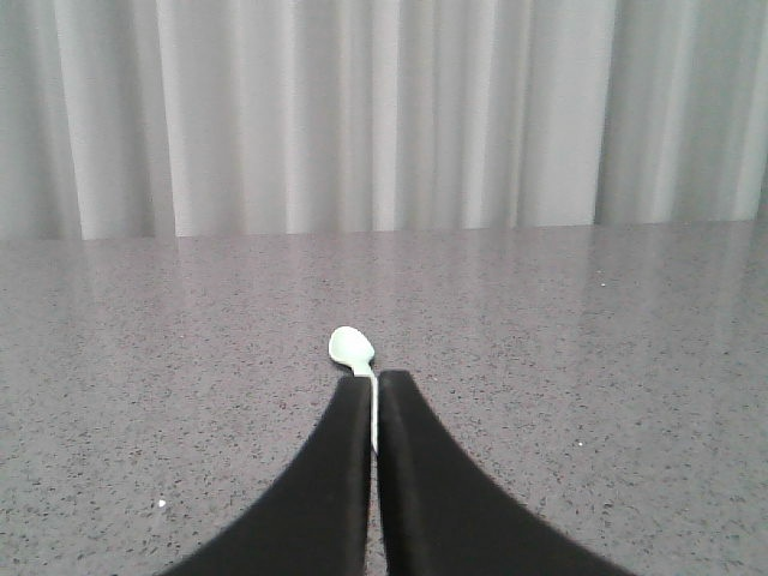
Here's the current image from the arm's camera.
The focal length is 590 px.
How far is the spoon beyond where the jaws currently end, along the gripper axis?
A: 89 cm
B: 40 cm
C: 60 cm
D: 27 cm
D
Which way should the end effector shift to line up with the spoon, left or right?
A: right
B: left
B
